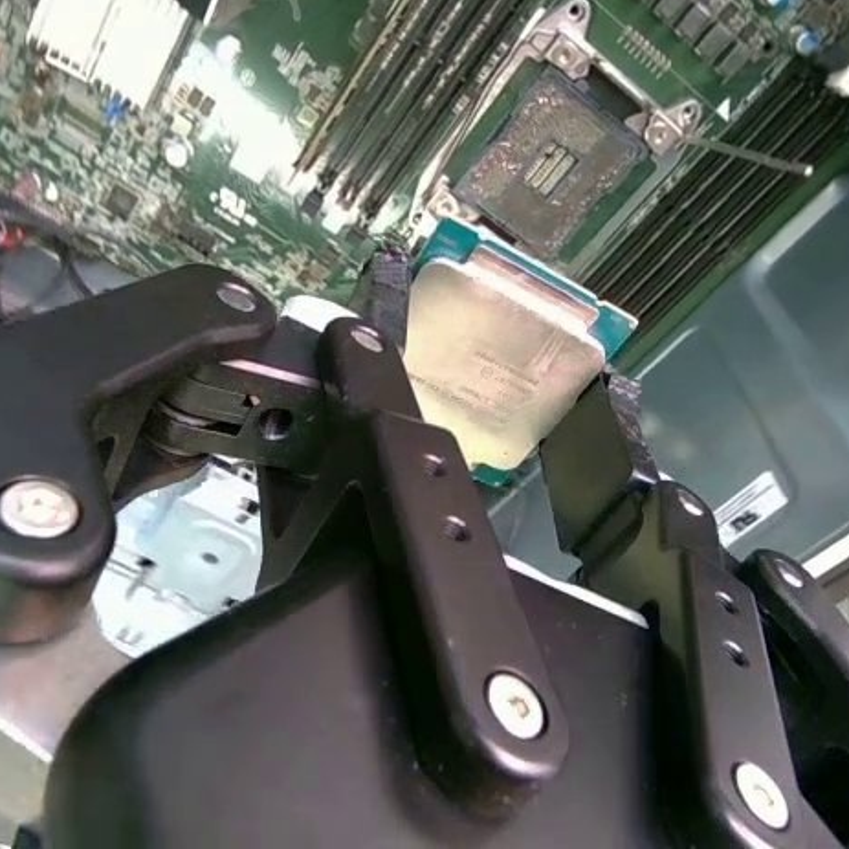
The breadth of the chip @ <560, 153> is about 5.7cm.
